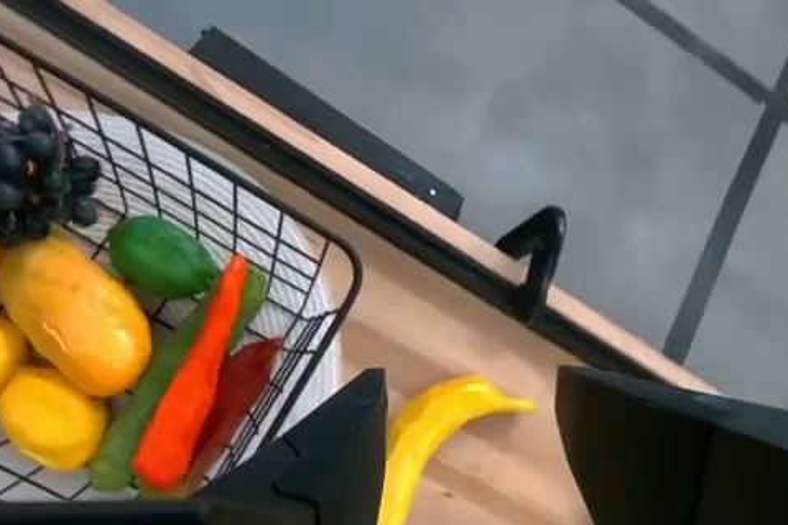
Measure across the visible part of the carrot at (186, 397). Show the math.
Real size ≈ 15.0 cm
Edge pixels: (152, 486), (240, 258)
Apparent size = sqrt((240 - 152)^2 + (486 - 258)^2) = 244 px
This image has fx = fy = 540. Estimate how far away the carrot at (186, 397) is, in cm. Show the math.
Depth = focal length * real size / apparent size = 540 * 15.0 / 244 = 33.2 cm
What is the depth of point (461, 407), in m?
0.39
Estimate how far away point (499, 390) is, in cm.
40.9
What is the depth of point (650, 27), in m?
1.66
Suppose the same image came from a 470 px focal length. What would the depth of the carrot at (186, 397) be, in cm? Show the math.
Depth = focal length * real size / apparent size = 470 * 15.0 / 244 = 28.9 cm
